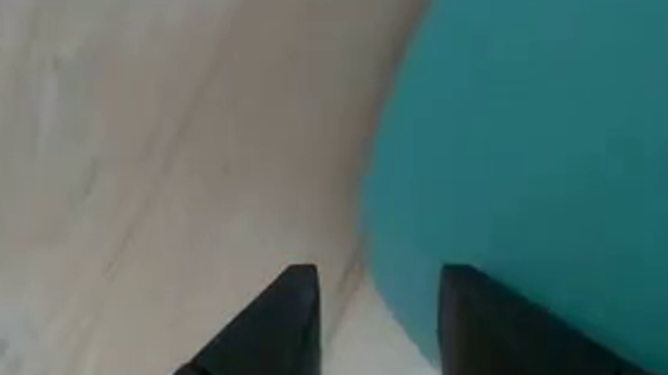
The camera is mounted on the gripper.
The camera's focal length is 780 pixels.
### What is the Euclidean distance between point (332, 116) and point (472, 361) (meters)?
Roughly 0.084 m.

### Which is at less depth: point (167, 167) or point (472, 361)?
Point (472, 361).

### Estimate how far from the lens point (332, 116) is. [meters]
Roughly 0.166 m.

